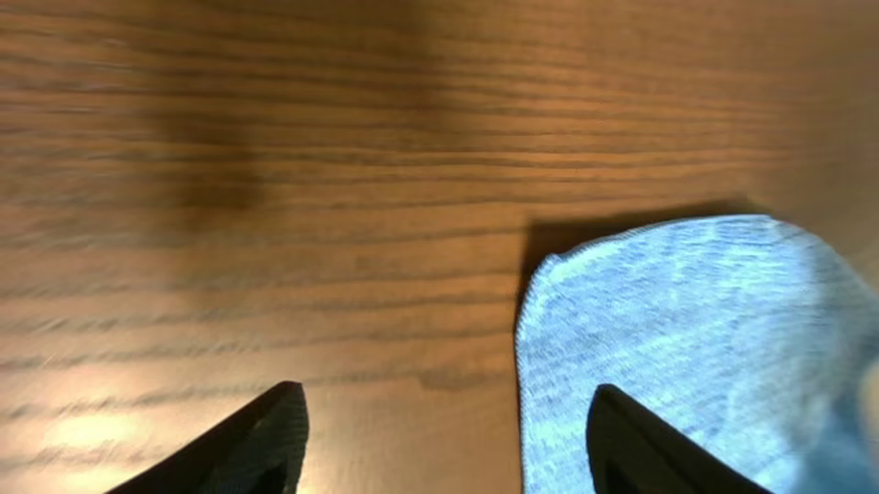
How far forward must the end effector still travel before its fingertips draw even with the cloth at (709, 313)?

The cloth at (709, 313) is 13.5 centimetres ahead.

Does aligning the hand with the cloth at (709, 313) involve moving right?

Yes.

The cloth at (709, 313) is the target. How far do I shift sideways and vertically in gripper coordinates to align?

Go 14.9 centimetres right and 6.9 centimetres down.

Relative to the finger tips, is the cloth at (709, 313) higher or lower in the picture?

In the picture, the cloth at (709, 313) appears higher than the finger tips.

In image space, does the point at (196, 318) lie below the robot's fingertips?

No.

